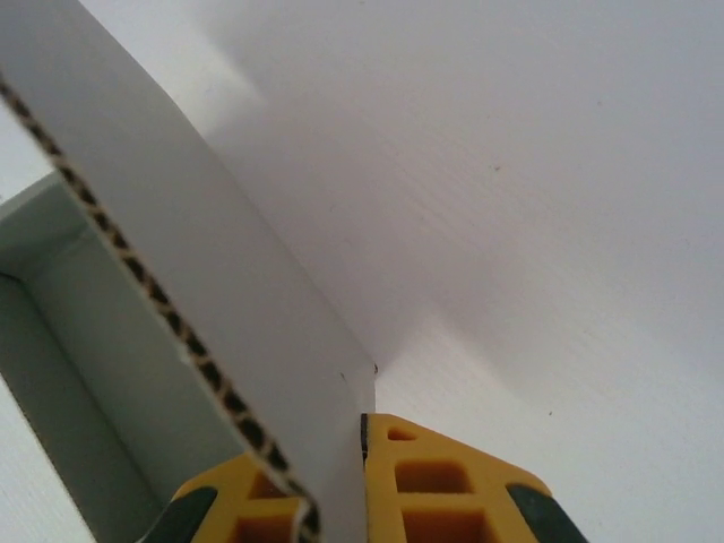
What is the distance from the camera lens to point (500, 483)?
64 millimetres

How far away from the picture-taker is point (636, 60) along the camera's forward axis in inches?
6.85

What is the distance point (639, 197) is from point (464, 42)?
0.10 meters

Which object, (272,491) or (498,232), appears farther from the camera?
(498,232)

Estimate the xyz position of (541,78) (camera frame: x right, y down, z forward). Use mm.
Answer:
(74, -80, 182)

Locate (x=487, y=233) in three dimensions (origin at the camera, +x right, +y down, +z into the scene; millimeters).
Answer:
(52, -16, 188)

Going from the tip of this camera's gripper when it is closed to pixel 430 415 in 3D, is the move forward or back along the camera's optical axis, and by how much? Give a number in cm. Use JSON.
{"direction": "forward", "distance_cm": 9.9}

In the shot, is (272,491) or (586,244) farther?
(586,244)

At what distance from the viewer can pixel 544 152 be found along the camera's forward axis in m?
0.18

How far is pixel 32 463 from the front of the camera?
0.800 ft

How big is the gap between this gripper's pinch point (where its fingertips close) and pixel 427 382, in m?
0.10

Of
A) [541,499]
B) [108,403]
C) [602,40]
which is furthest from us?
[108,403]

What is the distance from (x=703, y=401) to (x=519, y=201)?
10.4 cm

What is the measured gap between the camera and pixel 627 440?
175 millimetres

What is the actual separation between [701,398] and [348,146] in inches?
6.96

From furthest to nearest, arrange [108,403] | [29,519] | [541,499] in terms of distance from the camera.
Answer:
1. [29,519]
2. [108,403]
3. [541,499]

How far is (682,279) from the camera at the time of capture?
17.0 cm

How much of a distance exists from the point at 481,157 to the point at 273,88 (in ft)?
0.34

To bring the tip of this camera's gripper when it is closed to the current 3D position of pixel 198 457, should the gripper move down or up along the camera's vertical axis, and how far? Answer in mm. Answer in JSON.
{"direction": "down", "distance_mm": 49}

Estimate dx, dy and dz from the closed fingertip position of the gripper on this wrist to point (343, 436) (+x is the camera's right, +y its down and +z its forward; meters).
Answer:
(-0.005, -0.006, -0.014)

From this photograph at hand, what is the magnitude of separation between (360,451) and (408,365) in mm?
123

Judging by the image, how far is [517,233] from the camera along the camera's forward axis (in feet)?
0.61

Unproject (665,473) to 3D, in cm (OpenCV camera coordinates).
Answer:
(11.8, 7.9, 17.2)

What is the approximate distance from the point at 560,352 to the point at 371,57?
0.501 ft

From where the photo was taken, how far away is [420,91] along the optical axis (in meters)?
0.19

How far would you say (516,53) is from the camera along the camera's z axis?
185mm

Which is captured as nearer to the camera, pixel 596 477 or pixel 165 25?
pixel 596 477
